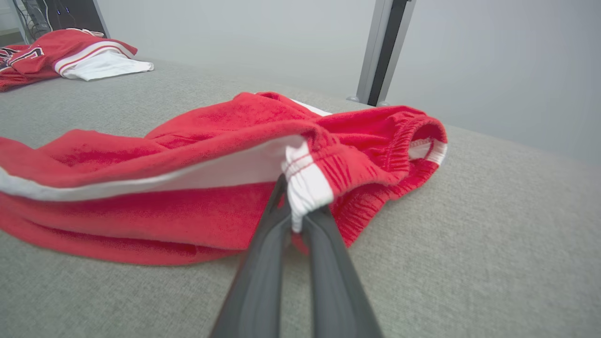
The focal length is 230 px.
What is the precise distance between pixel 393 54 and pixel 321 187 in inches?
22.16

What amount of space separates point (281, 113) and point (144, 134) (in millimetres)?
144

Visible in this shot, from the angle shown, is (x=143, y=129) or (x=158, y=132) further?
(x=143, y=129)

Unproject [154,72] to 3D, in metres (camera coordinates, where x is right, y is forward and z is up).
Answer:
(-0.242, 0.376, 0.157)

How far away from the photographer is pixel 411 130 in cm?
16.2

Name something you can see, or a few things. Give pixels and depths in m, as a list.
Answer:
- bunched waistband (305, 188): 0.080 m
- garment (188, 188): 0.134 m

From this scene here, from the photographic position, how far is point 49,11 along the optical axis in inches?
53.20

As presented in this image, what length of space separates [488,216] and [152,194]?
9.27 inches

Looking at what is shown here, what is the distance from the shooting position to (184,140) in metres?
0.165

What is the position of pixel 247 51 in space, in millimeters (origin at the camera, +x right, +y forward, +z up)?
(-152, 666, 336)

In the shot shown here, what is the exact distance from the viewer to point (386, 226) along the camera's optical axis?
159 millimetres

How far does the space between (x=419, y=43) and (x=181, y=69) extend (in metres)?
0.487

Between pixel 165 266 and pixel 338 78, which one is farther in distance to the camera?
pixel 338 78

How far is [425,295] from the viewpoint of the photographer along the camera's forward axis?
12.7 centimetres

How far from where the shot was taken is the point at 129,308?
116 millimetres

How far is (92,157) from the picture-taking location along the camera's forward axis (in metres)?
0.159

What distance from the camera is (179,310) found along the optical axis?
11.6 centimetres

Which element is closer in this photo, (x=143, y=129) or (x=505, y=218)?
(x=505, y=218)
